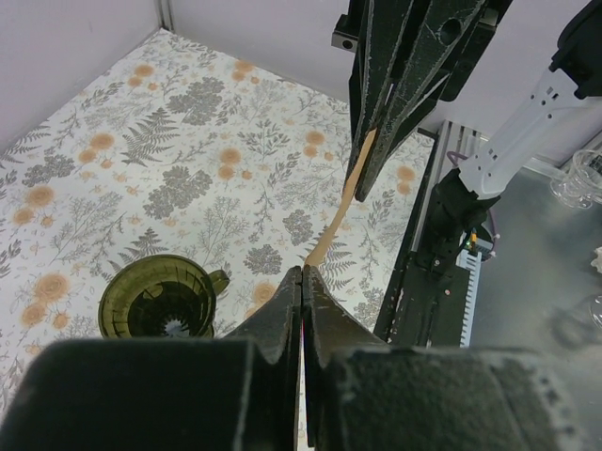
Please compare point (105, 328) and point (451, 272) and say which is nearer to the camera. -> Point (105, 328).
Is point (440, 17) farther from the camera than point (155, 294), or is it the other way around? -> Point (155, 294).
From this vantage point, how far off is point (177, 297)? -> 404 mm.
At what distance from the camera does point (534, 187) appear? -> 796 mm.
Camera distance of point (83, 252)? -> 573 mm.
